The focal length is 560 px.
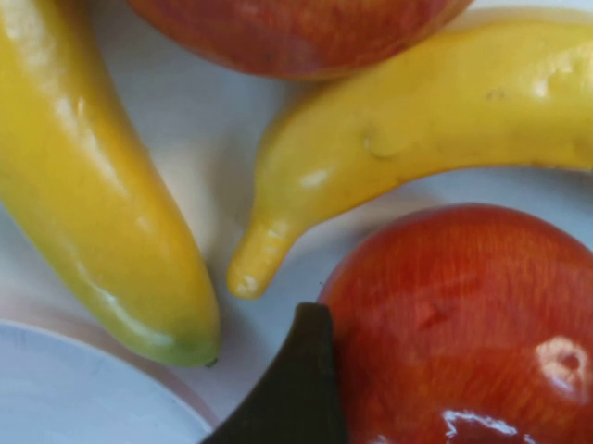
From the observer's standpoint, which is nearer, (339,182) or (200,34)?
(200,34)

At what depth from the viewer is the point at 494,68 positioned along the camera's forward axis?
11.5 centimetres

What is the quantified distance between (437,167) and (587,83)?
3.3 centimetres

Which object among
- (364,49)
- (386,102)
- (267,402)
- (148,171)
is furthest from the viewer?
(148,171)

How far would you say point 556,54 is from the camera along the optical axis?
113 millimetres

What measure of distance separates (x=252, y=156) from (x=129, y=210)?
0.134ft

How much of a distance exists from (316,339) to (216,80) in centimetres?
8.7

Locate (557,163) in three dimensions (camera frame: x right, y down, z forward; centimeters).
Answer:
(5.7, -1.5, 12.2)

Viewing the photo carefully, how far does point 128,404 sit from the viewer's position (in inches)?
7.48

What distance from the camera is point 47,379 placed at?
187 millimetres

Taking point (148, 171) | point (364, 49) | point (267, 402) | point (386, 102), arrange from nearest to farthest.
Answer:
point (267, 402)
point (364, 49)
point (386, 102)
point (148, 171)

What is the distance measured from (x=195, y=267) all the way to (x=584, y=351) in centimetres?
9.2

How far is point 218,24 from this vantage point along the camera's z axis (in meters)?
0.089

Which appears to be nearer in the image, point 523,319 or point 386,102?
point 523,319

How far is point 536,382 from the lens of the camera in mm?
91

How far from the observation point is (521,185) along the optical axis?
160 mm

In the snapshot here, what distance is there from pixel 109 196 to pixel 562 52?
102mm

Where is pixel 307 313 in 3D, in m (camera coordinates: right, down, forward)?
(0.003, 0.015, 0.105)

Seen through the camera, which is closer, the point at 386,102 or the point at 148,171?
the point at 386,102

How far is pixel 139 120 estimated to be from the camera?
15.6cm

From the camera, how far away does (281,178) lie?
0.437 feet

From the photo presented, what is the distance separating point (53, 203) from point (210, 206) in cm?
4.7

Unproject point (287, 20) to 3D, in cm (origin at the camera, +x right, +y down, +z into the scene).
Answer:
(-0.1, -3.3, 8.6)
